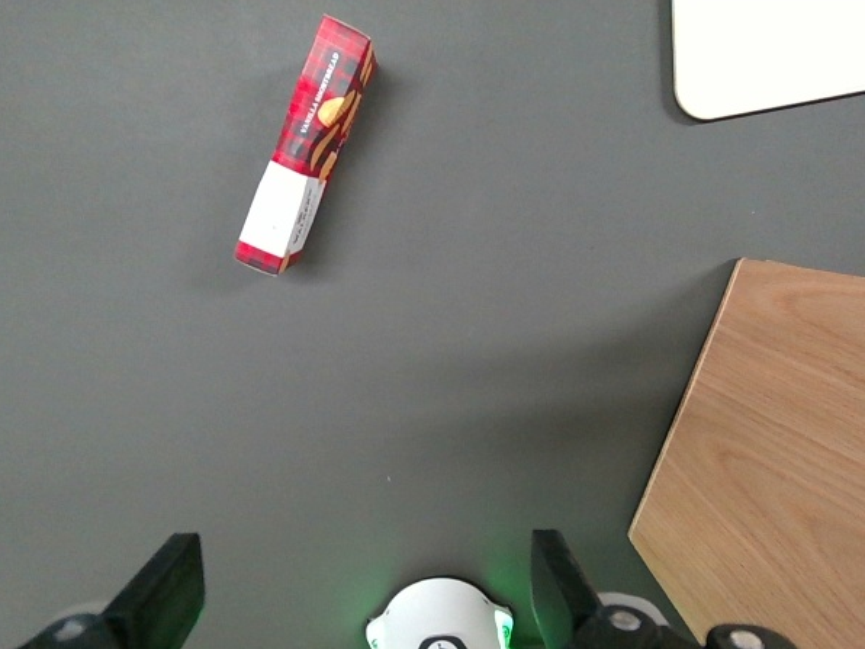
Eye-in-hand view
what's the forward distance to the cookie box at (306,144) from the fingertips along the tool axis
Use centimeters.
33.5
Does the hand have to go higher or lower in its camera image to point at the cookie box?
up
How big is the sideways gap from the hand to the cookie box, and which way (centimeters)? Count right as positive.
-6.7
